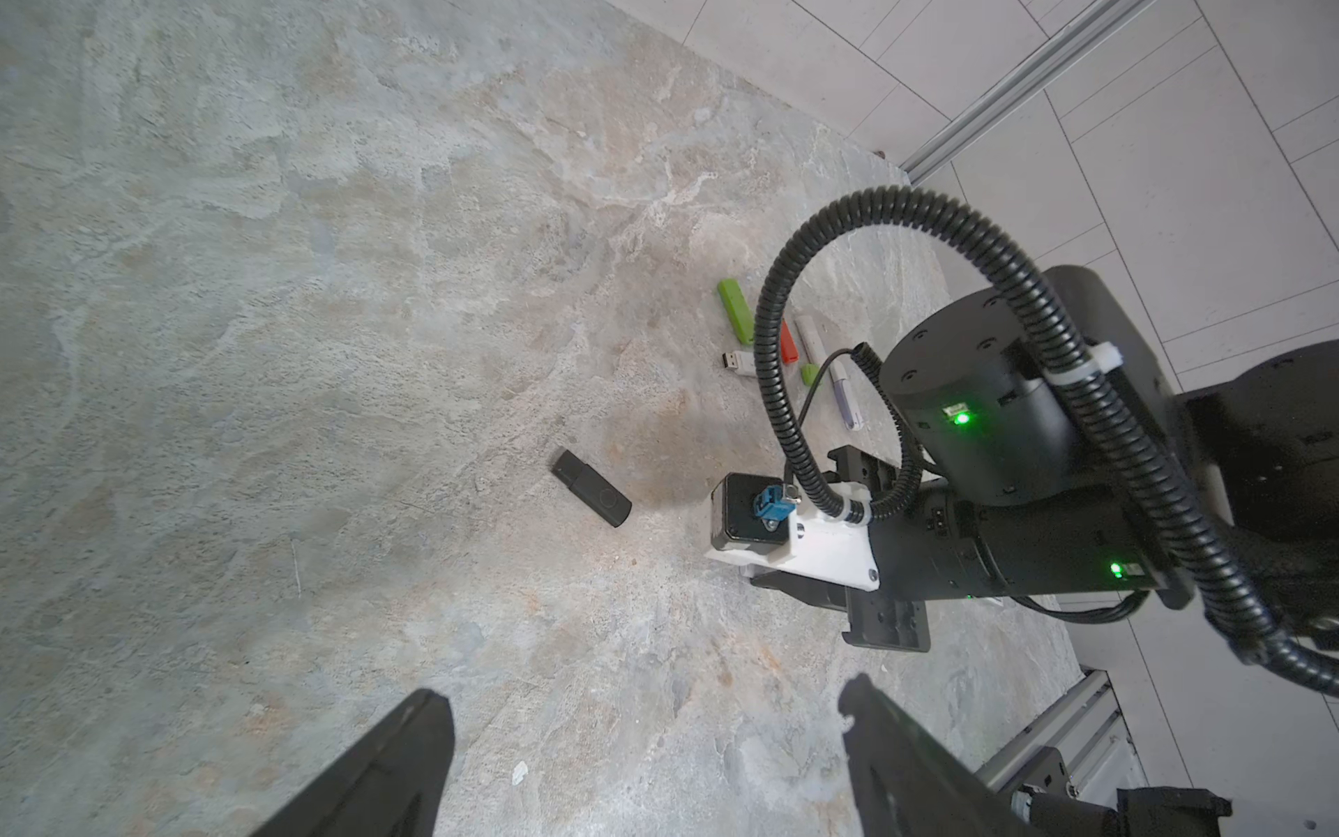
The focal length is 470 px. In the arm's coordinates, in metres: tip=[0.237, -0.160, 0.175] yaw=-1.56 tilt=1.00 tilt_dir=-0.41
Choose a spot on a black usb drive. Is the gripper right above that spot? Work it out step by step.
Black usb drive: at (591, 487)
Going straight down, the gripper lands at: (469, 676)
Error right in the picture ≈ 0.053 m
Error up in the picture ≈ 0.093 m
Picture right, in the arm's axes = (cos(yaw), sin(yaw)) = (cos(-1.56), sin(-1.56)) = (0.011, -1.000)
Picture up, in the arm's axes = (-sin(yaw), cos(yaw)) = (1.000, 0.011)
Move = error right × picture right + error up × picture up = 0.053 × (0.011, -1.000) + 0.093 × (1.000, 0.011) = (0.094, -0.052) m
New position = tip + move = (0.237, -0.160) + (0.094, -0.052) = (0.331, -0.212) m
Distance to move = √(0.094² + (-0.052)²) = 0.107 m
Lined up (within 0.02 m)? 0.107 ≥ 0.02, so no
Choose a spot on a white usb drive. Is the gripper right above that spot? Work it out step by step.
White usb drive: at (736, 363)
Going straight down, the gripper lands at: (469, 676)
Error right in the picture ≈ 0.174 m
Error up in the picture ≈ 0.209 m
Picture right, in the arm's axes = (cos(yaw), sin(yaw)) = (cos(-1.56), sin(-1.56)) = (0.011, -1.000)
Picture up, in the arm's axes = (-sin(yaw), cos(yaw)) = (1.000, 0.011)
Move = error right × picture right + error up × picture up = 0.174 × (0.011, -1.000) + 0.209 × (1.000, 0.011) = (0.211, -0.172) m
New position = tip + move = (0.237, -0.160) + (0.211, -0.172) = (0.448, -0.332) m
Distance to move = √(0.211² + (-0.172)²) = 0.272 m
Lined up (within 0.02 m)? 0.272 ≥ 0.02, so no
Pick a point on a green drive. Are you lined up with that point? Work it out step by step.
Green drive: at (733, 311)
Going straight down, the gripper lands at: (469, 676)
Error right in the picture ≈ 0.173 m
Error up in the picture ≈ 0.254 m
Picture right, in the arm's axes = (cos(yaw), sin(yaw)) = (cos(-1.56), sin(-1.56)) = (0.011, -1.000)
Picture up, in the arm's axes = (-sin(yaw), cos(yaw)) = (1.000, 0.011)
Move = error right × picture right + error up × picture up = 0.173 × (0.011, -1.000) + 0.254 × (1.000, 0.011) = (0.256, -0.170) m
New position = tip + move = (0.237, -0.160) + (0.256, -0.170) = (0.493, -0.330) m
Distance to move = √(0.256² + (-0.170)²) = 0.307 m
Lined up (within 0.02 m)? 0.307 ≥ 0.02, so no
